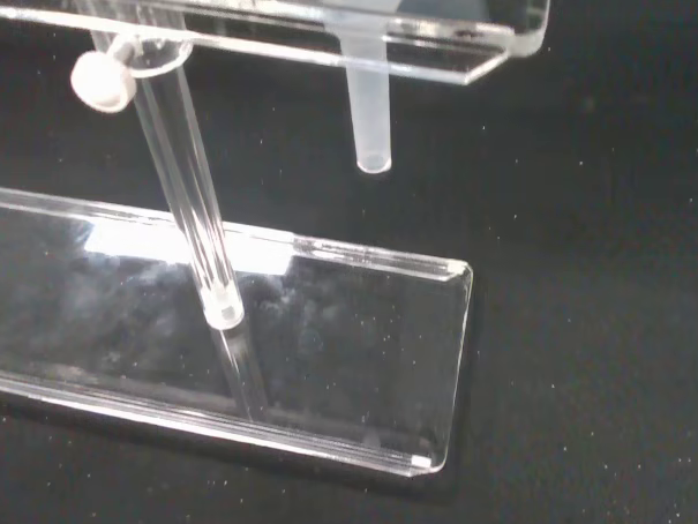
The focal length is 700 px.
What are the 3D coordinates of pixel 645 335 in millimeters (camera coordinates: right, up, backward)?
(121, -30, -292)

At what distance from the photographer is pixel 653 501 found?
25.0cm

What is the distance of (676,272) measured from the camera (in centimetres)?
31.1

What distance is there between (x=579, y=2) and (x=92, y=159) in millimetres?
303

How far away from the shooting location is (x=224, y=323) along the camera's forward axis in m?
0.290

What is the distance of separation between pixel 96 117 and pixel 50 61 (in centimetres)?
6.1

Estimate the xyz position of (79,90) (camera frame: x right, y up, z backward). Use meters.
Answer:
(-0.063, 0.040, -0.166)

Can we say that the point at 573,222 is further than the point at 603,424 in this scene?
Yes

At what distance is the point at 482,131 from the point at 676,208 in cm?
10.0

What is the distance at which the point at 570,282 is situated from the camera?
30.9 centimetres

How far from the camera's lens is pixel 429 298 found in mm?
301

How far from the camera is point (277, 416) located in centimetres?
26.9

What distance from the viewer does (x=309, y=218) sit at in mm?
334

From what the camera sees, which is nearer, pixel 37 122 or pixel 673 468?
pixel 673 468

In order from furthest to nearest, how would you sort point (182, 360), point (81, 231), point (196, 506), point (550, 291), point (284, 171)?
point (284, 171) > point (81, 231) > point (550, 291) > point (182, 360) > point (196, 506)

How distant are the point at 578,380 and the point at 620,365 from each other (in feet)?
0.062

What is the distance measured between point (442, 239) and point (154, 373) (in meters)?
0.140

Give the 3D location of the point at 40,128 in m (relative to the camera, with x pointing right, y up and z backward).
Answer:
(-0.163, 0.071, -0.375)

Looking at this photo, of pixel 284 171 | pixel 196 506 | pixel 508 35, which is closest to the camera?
pixel 508 35

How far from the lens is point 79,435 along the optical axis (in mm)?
268

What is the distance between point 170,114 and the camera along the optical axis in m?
0.202

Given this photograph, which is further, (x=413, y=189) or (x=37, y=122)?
(x=37, y=122)

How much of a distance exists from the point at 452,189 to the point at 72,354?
0.615 feet
